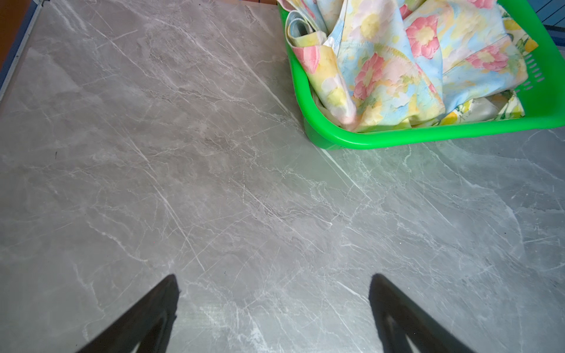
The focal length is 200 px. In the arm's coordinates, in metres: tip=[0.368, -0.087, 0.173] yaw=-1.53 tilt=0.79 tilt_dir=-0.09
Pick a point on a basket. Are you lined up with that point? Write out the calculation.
Basket: pixel (397, 139)
Where the gripper would land if lowered straight down: (257, 260)
Error right in the image ≈ 0.140 m
Error up in the image ≈ 0.113 m
Image right, in the arm's axes = (cos(yaw), sin(yaw)) = (cos(-1.53), sin(-1.53)) = (0.041, -0.999)
Image up, in the arm's axes = (-sin(yaw), cos(yaw)) = (0.999, 0.041)
Move = error right × image right + error up × image up = 0.140 × (0.041, -0.999) + 0.113 × (0.999, 0.041) = (0.119, -0.135) m
Target = tip + move = (0.368, -0.087) + (0.119, -0.135) = (0.487, -0.222) m
Length of the move = √(0.119² + (-0.135)²) = 0.180 m
Lined up (within 0.02 m)? 0.180 ≥ 0.02, so no
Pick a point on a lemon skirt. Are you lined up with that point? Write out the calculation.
Lemon skirt: pixel (489, 111)
Where the gripper would land if lowered straight down: (257, 260)
Error right in the image ≈ 0.289 m
Error up in the image ≈ 0.165 m
Image right, in the arm's axes = (cos(yaw), sin(yaw)) = (cos(-1.53), sin(-1.53)) = (0.041, -0.999)
Image up, in the arm's axes = (-sin(yaw), cos(yaw)) = (0.999, 0.041)
Move = error right × image right + error up × image up = 0.289 × (0.041, -0.999) + 0.165 × (0.999, 0.041) = (0.177, -0.282) m
Target = tip + move = (0.368, -0.087) + (0.177, -0.282) = (0.545, -0.369) m
Length of the move = √(0.177² + (-0.282)²) = 0.333 m
Lined up (within 0.02 m)? 0.333 ≥ 0.02, so no
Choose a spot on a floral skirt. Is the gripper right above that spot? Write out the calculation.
Floral skirt: pixel (391, 76)
Where the gripper would land if lowered straight down: (257, 260)
Error right in the image ≈ 0.136 m
Error up in the image ≈ 0.178 m
Image right, in the arm's axes = (cos(yaw), sin(yaw)) = (cos(-1.53), sin(-1.53)) = (0.041, -0.999)
Image up, in the arm's axes = (-sin(yaw), cos(yaw)) = (0.999, 0.041)
Move = error right × image right + error up × image up = 0.136 × (0.041, -0.999) + 0.178 × (0.999, 0.041) = (0.183, -0.129) m
Target = tip + move = (0.368, -0.087) + (0.183, -0.129) = (0.551, -0.216) m
Length of the move = √(0.183² + (-0.129)²) = 0.224 m
Lined up (within 0.02 m)? 0.224 ≥ 0.02, so no
